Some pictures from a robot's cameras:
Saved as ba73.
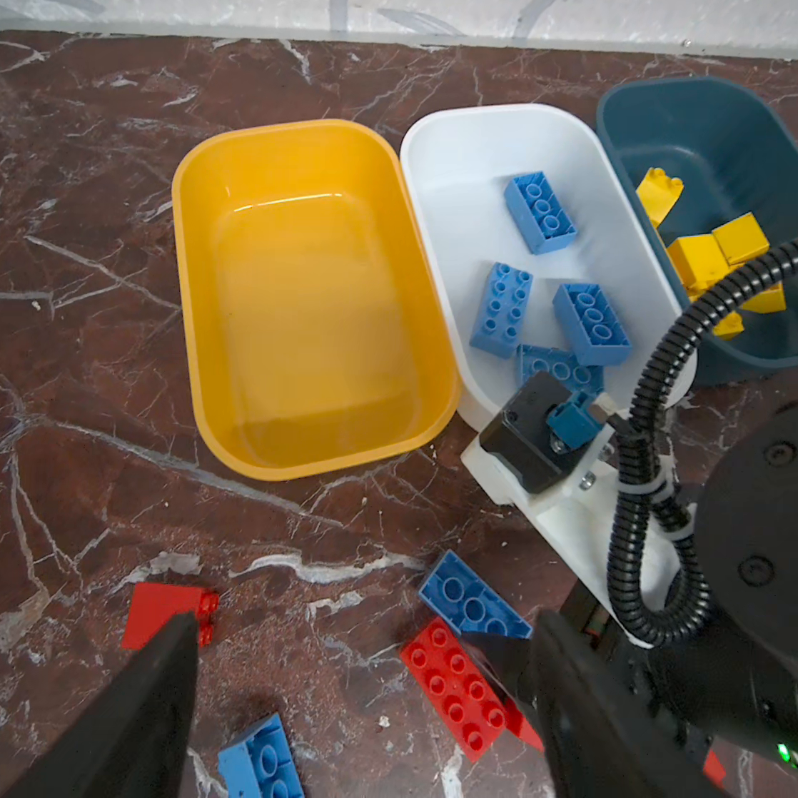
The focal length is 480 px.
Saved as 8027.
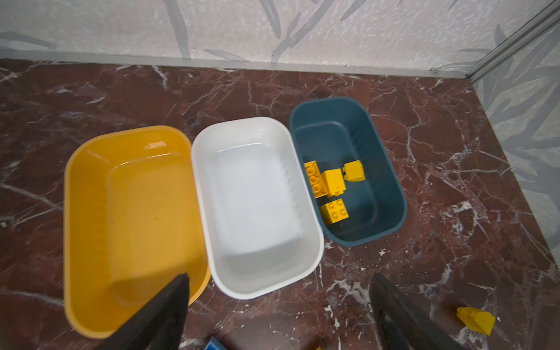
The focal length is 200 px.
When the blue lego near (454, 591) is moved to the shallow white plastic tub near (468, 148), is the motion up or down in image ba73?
up
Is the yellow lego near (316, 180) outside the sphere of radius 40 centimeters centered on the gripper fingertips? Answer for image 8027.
Nope.
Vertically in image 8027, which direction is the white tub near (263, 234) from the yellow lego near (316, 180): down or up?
down
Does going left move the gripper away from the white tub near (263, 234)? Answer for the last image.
Nope.
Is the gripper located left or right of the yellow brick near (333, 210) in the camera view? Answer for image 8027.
left
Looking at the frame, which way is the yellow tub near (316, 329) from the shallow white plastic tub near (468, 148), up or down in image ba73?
down
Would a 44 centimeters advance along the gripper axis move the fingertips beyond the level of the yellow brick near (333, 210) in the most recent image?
Yep.
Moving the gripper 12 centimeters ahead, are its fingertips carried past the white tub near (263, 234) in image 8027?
Nope.
